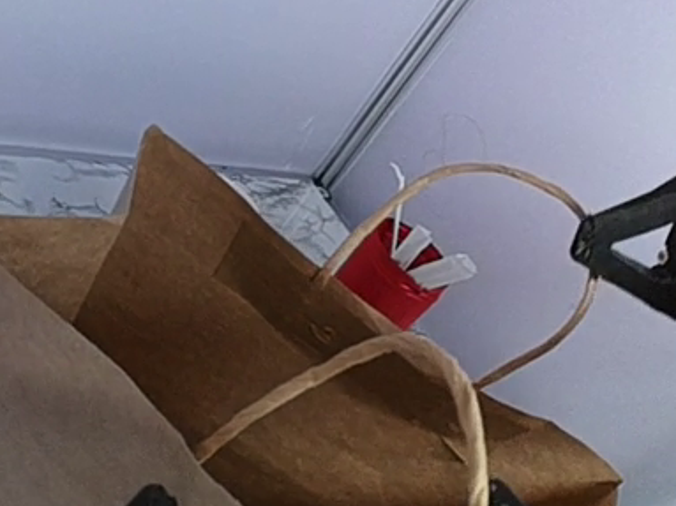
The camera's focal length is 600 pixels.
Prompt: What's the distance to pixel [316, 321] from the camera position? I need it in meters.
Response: Approximately 0.240 meters.

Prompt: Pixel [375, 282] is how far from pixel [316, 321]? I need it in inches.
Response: Approximately 15.2 inches.

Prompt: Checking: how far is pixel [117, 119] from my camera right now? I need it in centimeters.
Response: Approximately 70.2 centimeters.

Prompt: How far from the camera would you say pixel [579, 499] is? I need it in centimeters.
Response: Approximately 23.8 centimeters.

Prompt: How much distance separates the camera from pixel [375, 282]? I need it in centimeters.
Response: Approximately 62.3 centimeters.

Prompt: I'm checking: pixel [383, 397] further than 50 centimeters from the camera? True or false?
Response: False.

